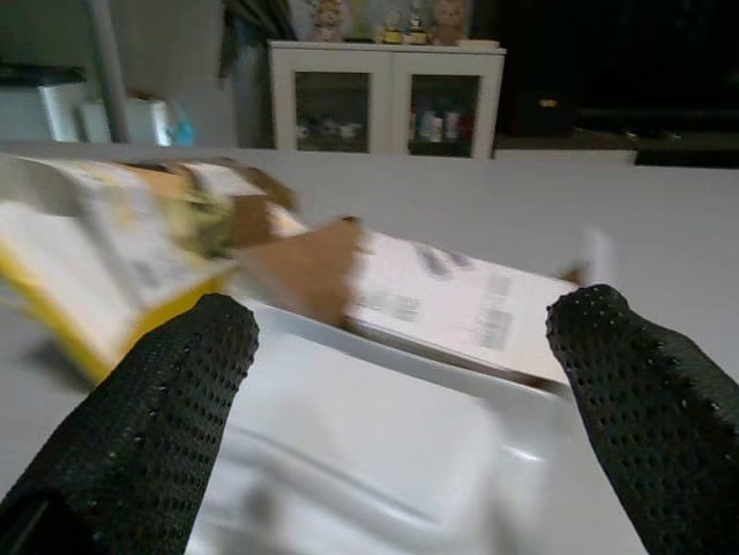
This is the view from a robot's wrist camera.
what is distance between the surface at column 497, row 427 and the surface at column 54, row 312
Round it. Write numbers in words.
eighteen centimetres

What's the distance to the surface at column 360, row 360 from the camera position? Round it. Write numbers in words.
nineteen centimetres

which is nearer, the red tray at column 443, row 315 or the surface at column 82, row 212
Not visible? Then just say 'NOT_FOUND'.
NOT_FOUND

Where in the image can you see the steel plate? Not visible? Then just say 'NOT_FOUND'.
NOT_FOUND

